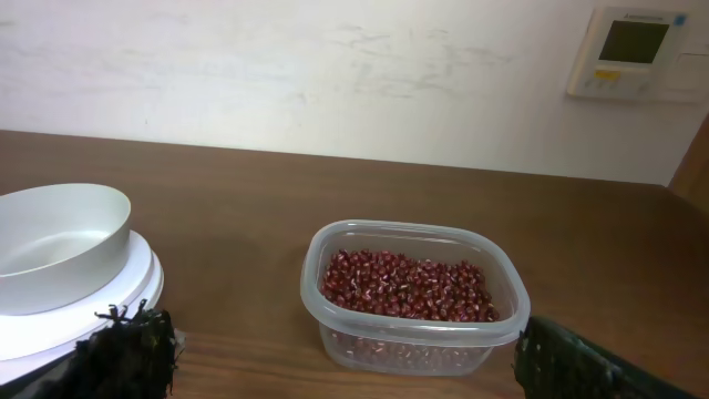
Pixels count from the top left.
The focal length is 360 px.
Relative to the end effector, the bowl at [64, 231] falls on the left.
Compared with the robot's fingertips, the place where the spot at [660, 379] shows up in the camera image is lower.
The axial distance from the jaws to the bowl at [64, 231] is 7.9 in.
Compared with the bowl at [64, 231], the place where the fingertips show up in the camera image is lower.
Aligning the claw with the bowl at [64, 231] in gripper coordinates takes 10.0 in left and 3.4 in down.
